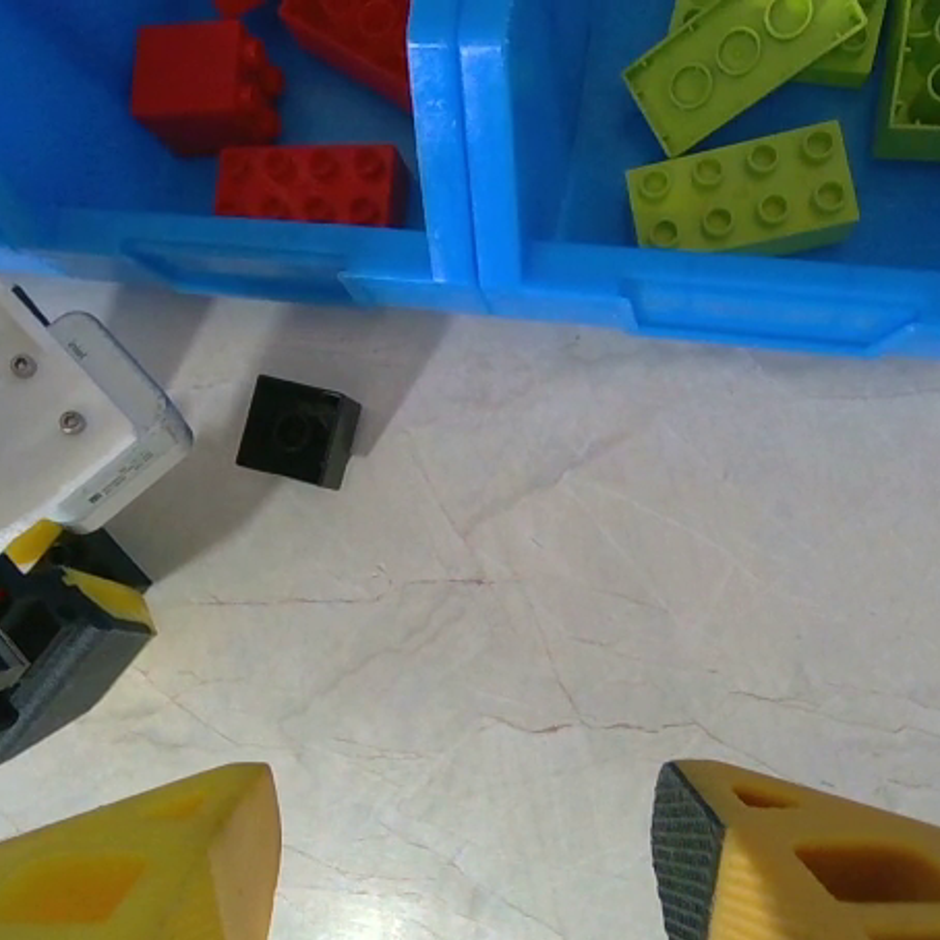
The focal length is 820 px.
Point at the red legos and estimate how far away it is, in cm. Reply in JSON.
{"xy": [309, 185], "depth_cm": 27.4}
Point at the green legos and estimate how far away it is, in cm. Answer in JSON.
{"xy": [744, 187], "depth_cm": 24.7}
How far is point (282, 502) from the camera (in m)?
0.293
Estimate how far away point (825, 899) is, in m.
0.061
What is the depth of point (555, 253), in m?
0.221
